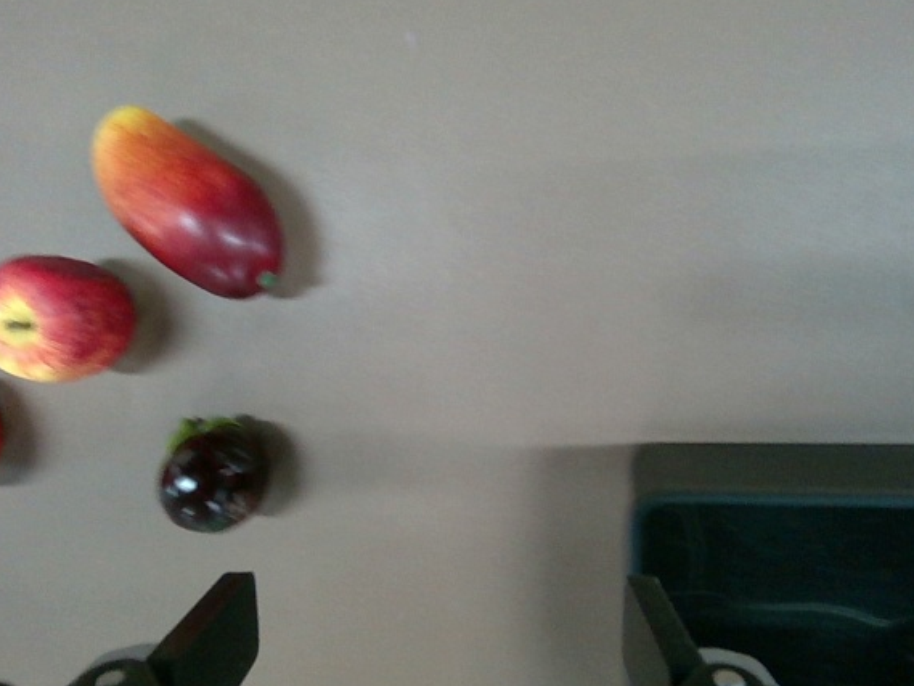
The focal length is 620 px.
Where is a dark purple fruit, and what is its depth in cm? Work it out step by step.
Location: (212, 474)
Edge pixels: (213, 420), (213, 532)
Apparent size = 532 - 420 = 112 px
Physical size ≈ 6.4 cm
Depth = focal length * physical size / apparent size = 620 * 6.4 / 112 = 35.4 cm
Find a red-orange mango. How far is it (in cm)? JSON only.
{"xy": [188, 200], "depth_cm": 30.6}
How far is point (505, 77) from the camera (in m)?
0.322
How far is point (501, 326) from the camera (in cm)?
34.5
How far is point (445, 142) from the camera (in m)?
0.333
